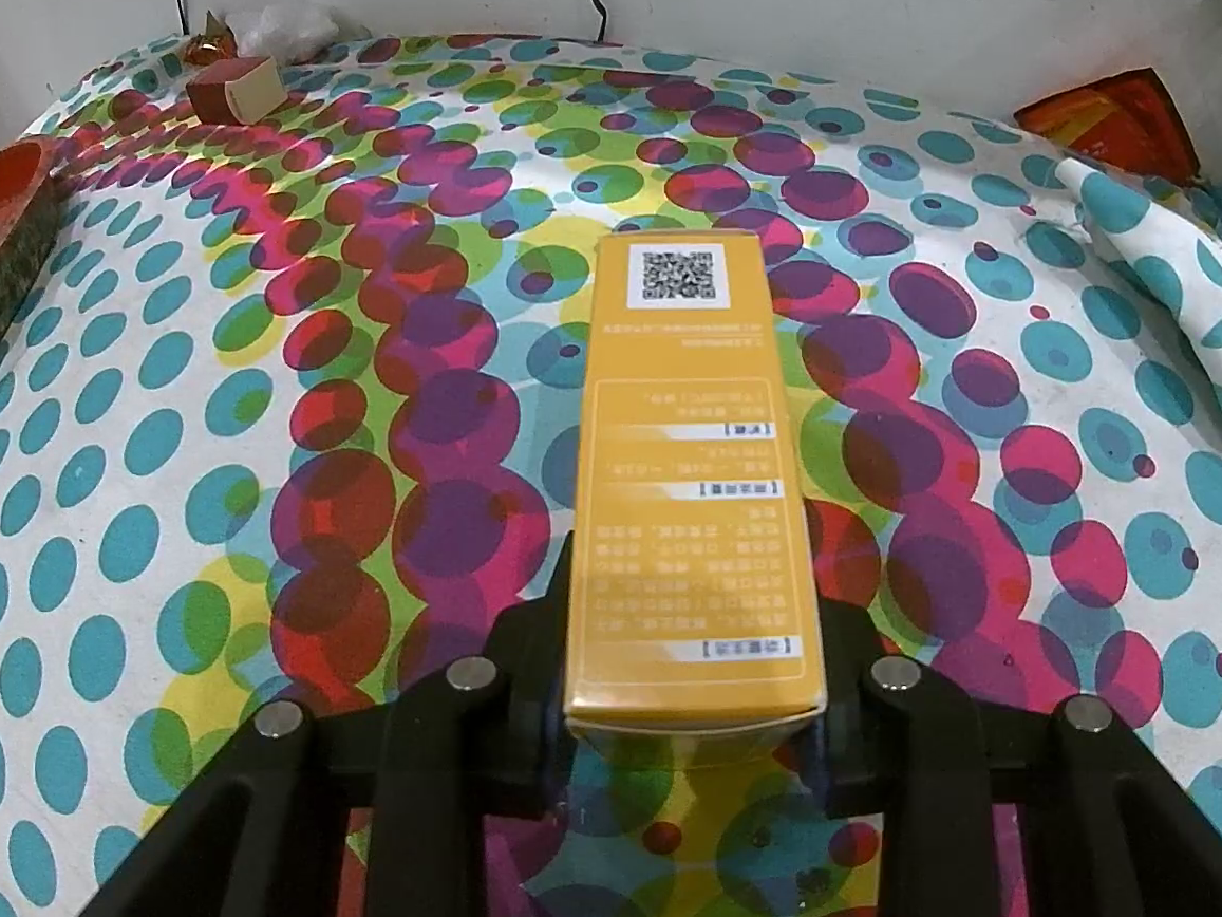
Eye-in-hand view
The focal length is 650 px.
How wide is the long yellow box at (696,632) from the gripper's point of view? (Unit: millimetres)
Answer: Around 29 mm.
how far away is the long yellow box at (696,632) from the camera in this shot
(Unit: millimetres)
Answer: Around 72 mm.
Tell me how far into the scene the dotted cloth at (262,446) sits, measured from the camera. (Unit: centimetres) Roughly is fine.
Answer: Around 15 cm.
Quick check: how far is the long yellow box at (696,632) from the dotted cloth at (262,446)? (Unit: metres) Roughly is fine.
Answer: Around 0.14 m.
